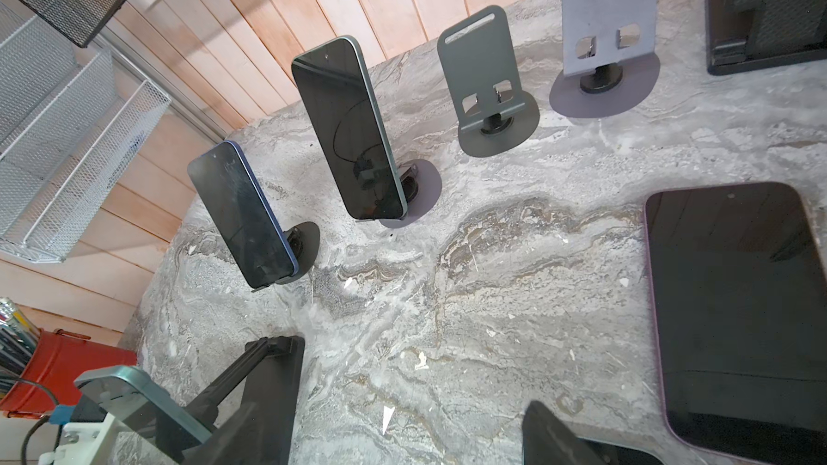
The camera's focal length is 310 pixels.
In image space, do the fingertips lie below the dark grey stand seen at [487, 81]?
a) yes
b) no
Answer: a)
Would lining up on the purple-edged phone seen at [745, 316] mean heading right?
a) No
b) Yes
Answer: b)
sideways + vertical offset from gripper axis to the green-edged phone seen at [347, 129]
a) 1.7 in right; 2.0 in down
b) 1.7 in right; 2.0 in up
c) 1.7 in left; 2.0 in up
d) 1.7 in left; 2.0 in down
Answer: c)
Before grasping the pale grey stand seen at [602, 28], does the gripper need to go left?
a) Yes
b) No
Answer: b)
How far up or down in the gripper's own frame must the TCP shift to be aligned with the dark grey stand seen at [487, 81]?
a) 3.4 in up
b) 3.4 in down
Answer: a)
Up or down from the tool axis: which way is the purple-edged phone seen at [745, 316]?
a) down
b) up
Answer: a)
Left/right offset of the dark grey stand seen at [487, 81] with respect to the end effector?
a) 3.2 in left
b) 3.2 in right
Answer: b)
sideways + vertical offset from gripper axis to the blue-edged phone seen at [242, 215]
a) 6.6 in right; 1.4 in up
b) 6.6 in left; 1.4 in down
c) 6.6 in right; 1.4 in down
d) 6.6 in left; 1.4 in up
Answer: b)
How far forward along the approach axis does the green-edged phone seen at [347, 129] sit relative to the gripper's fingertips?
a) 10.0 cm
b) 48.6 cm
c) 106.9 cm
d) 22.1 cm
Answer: d)
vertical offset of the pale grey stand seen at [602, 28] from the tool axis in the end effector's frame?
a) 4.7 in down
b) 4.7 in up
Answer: b)
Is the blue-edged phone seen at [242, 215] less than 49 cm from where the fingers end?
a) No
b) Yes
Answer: b)
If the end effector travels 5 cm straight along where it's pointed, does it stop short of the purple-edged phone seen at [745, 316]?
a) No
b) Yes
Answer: b)
